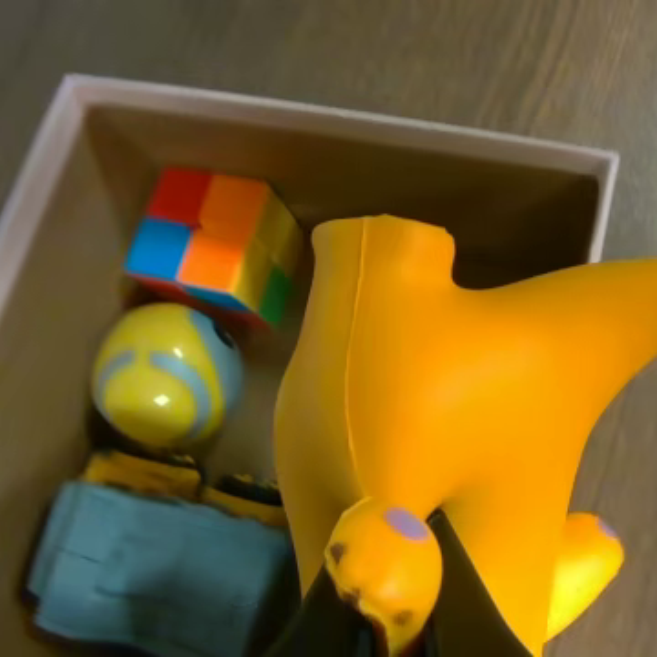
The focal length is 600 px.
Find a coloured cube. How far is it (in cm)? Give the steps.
Pixel: (212, 256)
Edge pixels: (147, 214), (292, 269)
Span in pixels = sqrt((292 - 147)^2 + (269 - 214)^2) = 155 px
Real span ≈ 6.3 cm
Distance = focal length * real span / span in pixels = 600 * 6.3 / 155 = 24.4 cm
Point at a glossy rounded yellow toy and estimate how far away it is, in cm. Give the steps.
Pixel: (168, 365)
Edge pixels: (125, 435), (207, 317)
Span in pixels = sqrt((207 - 125)^2 + (435 - 317)^2) = 144 px
Real span ≈ 5.4 cm
Distance = focal length * real span / span in pixels = 600 * 5.4 / 144 = 22.5 cm
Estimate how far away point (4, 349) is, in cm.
19.9
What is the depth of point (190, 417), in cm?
22.5
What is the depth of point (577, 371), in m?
0.115
